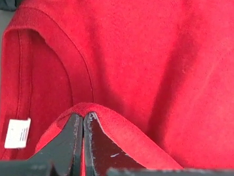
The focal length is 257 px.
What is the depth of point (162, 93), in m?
0.26
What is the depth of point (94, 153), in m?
0.09
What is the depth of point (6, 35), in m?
0.20
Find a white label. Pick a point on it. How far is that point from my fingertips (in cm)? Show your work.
Where the fingertips would meet: at (83, 118), depth ≈ 14.9 cm
White label: at (17, 133), depth ≈ 22.4 cm
Ahead = object depth − fingertip depth = 22.4 − 14.9 = 7.5 cm
Right of the fingertips ≈ -5.8 cm
Down from the fingertips ≈ 2.3 cm
Total distance = √(ahead² + right² + down²) = √(7.5² + (-5.8)² + 2.3²) = 9.8 cm
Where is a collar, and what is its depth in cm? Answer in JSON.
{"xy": [45, 52], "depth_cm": 22.2}
